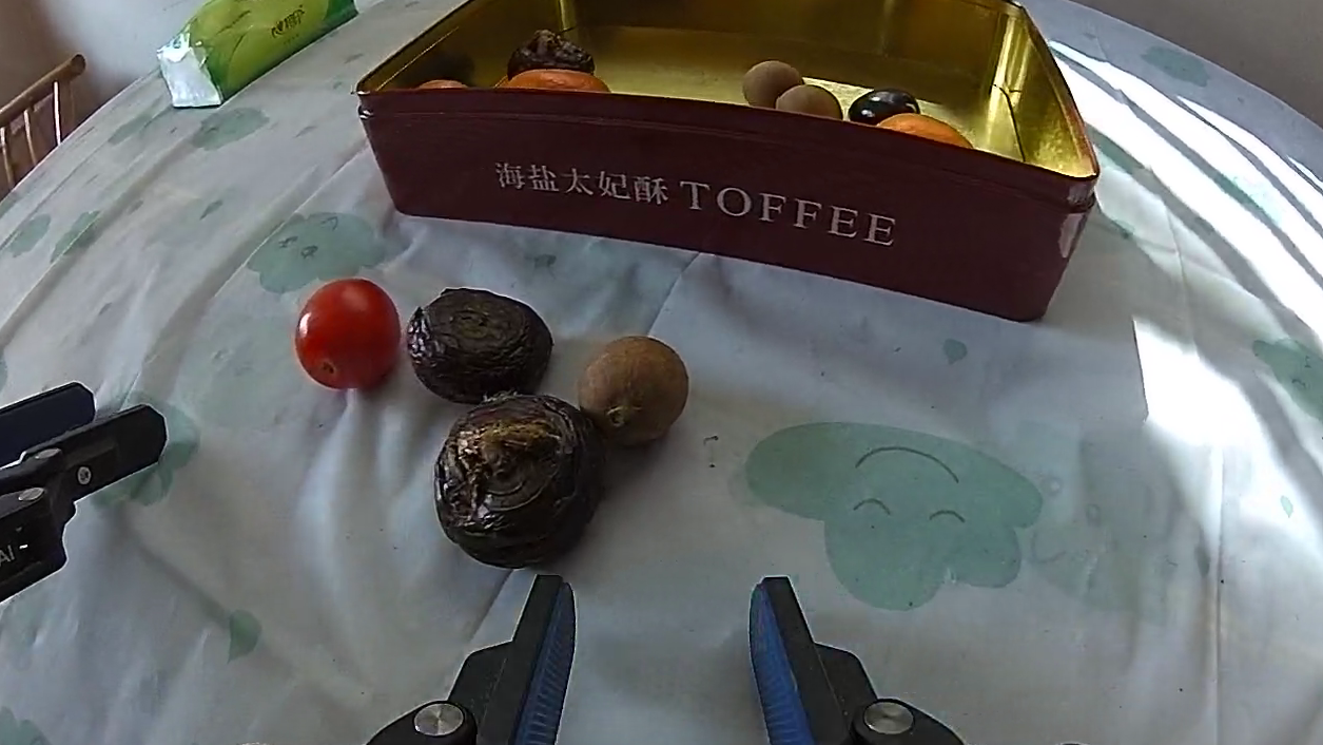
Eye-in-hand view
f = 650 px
Operator: An arrow drawn on the photo from the small orange @ <936, 125> to the red tomato @ <350, 325> points which way horizontally, left or right?
Robot: Left.
Operator: If a scanner swept across the photo starting from its left edge, which would it reach first, the red tomato @ <350, 325> or the small orange @ <936, 125>?
Robot: The red tomato.
